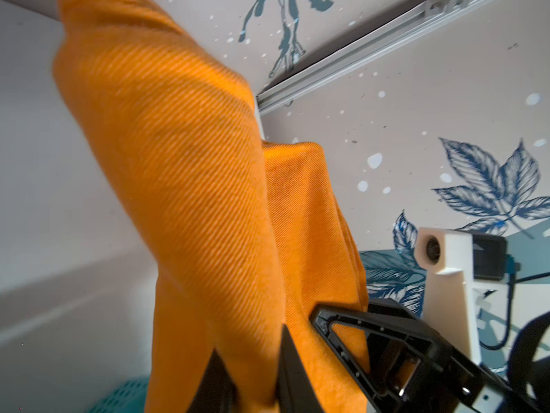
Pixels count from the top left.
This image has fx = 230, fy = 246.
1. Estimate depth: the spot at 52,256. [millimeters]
The depth is 212 millimeters.
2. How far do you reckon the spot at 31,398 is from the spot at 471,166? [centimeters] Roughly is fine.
Looks like 70 centimeters.
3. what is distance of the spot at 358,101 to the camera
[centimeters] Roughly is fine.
I'd say 56 centimeters.
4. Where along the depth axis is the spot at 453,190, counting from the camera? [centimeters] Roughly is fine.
50 centimeters or so.
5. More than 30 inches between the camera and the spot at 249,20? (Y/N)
N
